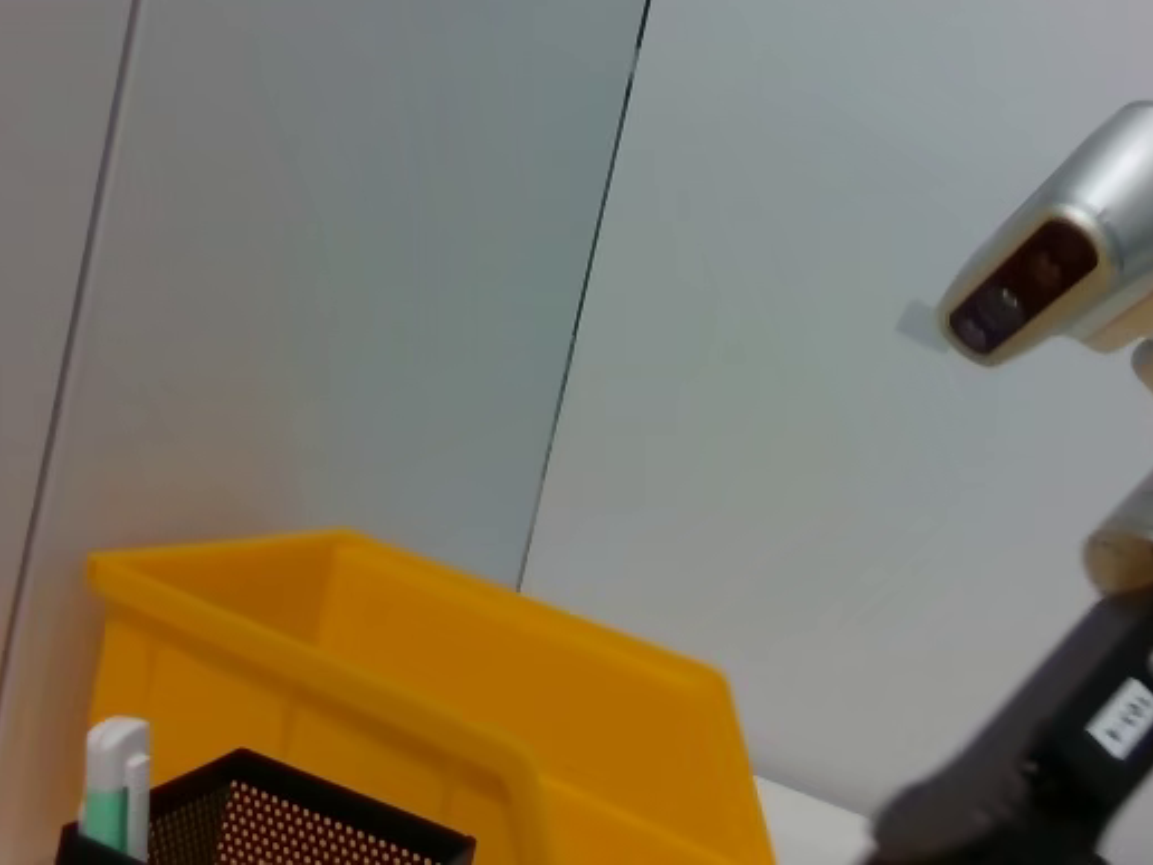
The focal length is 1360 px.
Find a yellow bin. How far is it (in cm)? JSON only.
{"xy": [416, 732], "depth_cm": 40.1}
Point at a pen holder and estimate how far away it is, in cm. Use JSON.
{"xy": [244, 810], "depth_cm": 36.3}
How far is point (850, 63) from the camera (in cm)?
75.8
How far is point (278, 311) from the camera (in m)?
0.551
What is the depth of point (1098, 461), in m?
0.706
